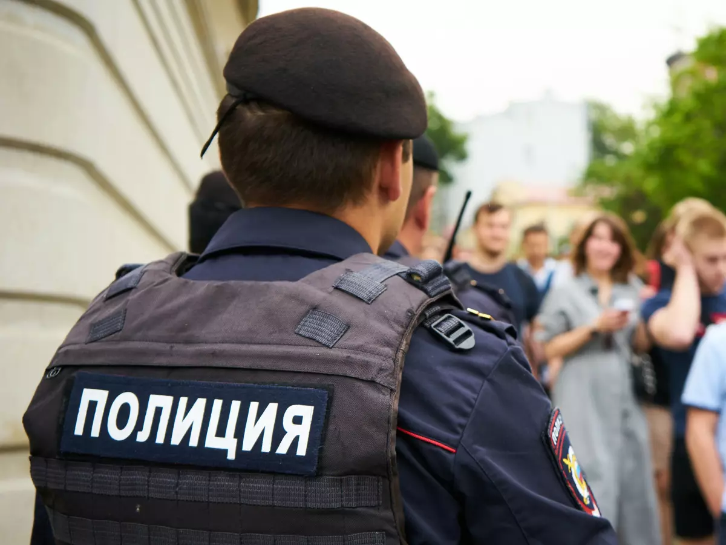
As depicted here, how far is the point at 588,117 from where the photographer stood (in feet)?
178

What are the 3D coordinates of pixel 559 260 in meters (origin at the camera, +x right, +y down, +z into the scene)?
(2.37, -0.15, 8.89)

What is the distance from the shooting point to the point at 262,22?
136 cm

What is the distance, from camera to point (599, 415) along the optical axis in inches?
157

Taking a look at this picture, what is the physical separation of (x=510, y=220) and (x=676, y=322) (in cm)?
126

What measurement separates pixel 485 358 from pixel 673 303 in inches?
116

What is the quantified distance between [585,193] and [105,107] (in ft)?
135

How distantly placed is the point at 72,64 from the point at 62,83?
3.3 inches

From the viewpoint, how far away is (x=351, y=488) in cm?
108

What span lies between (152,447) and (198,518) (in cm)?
13

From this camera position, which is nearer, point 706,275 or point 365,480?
point 365,480

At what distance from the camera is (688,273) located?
378 cm

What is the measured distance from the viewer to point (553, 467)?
1175 mm

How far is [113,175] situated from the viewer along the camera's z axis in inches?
117

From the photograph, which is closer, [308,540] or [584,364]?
[308,540]

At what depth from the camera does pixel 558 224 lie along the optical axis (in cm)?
5169

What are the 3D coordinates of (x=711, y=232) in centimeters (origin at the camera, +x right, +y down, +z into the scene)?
(176, -20, 372)

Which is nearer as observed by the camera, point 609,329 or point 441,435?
point 441,435

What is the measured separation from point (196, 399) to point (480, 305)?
161cm

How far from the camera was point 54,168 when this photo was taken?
2.46 meters

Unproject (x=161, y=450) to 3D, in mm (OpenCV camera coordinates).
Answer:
(-316, 279, 1152)

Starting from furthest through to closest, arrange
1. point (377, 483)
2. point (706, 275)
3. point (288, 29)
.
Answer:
point (706, 275), point (288, 29), point (377, 483)

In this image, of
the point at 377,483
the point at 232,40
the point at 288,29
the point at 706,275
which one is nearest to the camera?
the point at 377,483
